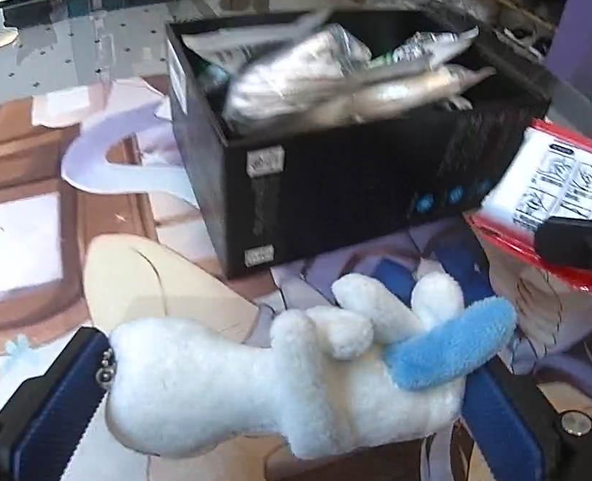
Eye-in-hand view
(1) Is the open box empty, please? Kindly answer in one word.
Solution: No
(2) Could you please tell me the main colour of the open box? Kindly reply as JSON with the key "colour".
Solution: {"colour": "black"}
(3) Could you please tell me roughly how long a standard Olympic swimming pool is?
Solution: A standard Olympic swimming pool is 50 metres long.
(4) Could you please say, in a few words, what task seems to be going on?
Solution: Gripping a soft toy
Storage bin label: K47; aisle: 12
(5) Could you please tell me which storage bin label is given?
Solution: The storage bin label given is K47.
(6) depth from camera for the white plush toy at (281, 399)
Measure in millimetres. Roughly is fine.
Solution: About 88 millimeters.
